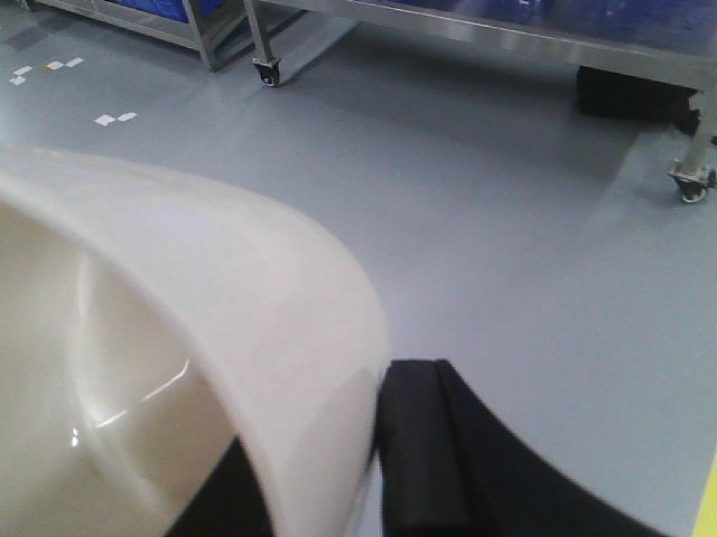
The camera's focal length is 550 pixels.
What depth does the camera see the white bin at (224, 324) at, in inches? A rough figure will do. 4 inches.
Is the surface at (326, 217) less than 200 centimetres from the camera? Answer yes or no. yes
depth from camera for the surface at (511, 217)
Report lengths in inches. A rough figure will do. 57 inches, roughly.
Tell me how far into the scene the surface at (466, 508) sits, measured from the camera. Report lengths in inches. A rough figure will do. I'd estimate 3 inches.
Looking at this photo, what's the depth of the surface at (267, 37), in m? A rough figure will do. Around 1.88 metres.
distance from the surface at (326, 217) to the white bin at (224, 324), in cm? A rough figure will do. About 141 centimetres apart.
